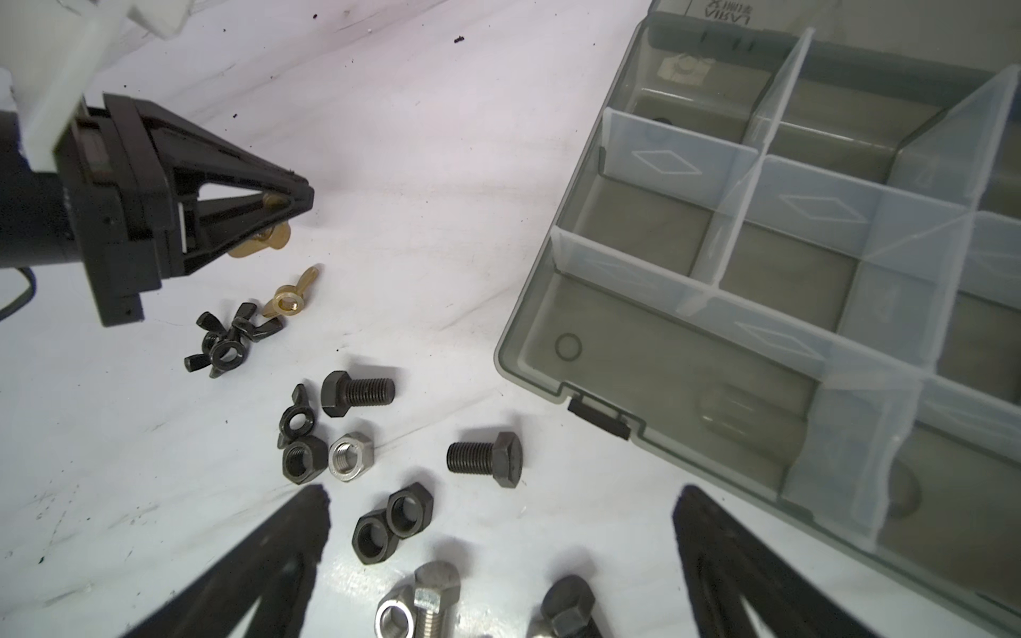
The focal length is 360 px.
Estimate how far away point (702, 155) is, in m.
0.17
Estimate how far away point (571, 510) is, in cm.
19.6
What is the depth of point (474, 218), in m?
0.24
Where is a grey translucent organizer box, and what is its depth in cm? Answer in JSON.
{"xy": [767, 311], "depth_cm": 14.4}
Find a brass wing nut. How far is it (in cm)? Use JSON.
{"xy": [289, 300], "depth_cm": 25.7}
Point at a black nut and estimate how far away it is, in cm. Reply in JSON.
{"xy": [409, 503], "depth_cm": 21.4}
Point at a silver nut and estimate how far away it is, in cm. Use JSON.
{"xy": [352, 448], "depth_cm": 22.9}
